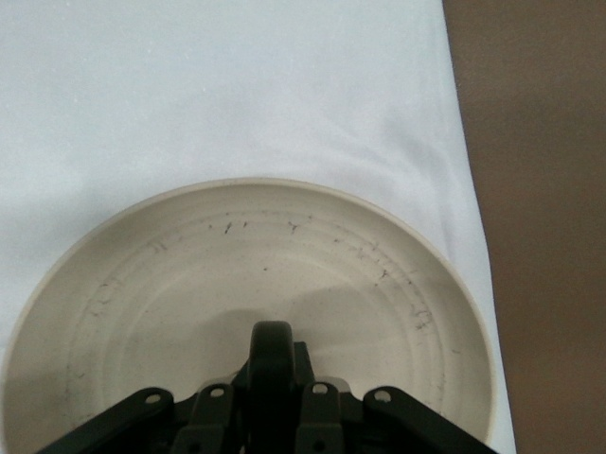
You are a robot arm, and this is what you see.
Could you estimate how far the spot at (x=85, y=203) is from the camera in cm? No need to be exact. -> around 17 cm
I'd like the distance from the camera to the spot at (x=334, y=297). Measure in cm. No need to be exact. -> around 19 cm
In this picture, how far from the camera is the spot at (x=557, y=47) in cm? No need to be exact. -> around 18 cm
